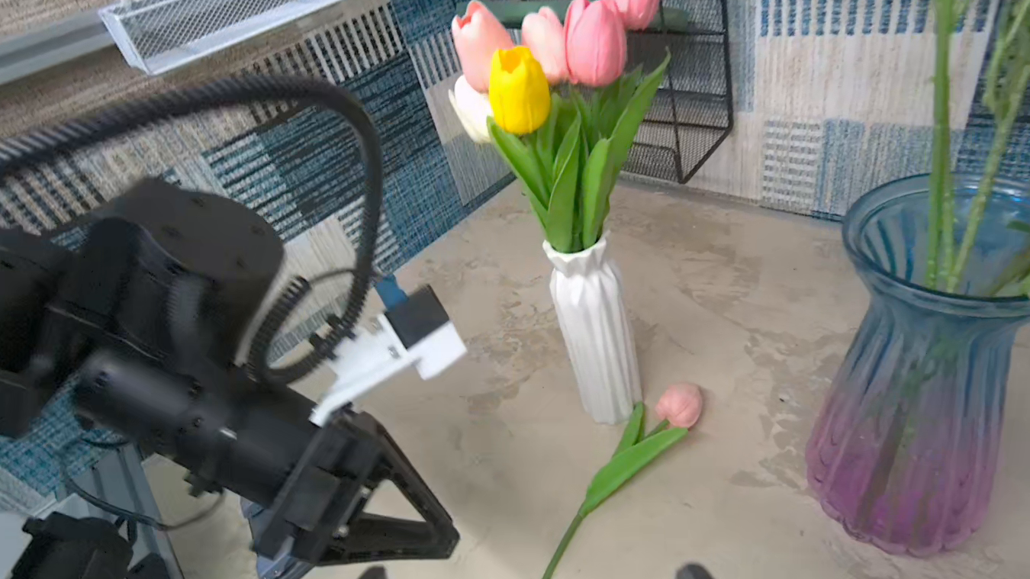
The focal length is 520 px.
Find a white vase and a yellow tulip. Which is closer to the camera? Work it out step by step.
White vase: at (584, 273), depth ≈ 39.6 cm
Yellow tulip: at (519, 79), depth ≈ 27.6 cm
Comparison: 27.6 < 39.6
Answer: yellow tulip
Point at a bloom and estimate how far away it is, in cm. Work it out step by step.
Pixel: (595, 25)
Edge pixels: (566, 41), (626, 41)
Apparent span = 626 − 566 = 60 px
Actual span ≈ 3.4 cm
Distance from the camera = focal length × actual span ÷ apparent span = 520 × 3.4 ÷ 60 = 29.5 cm
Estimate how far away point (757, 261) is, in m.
0.608
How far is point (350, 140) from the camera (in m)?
0.757
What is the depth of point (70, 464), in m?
0.633
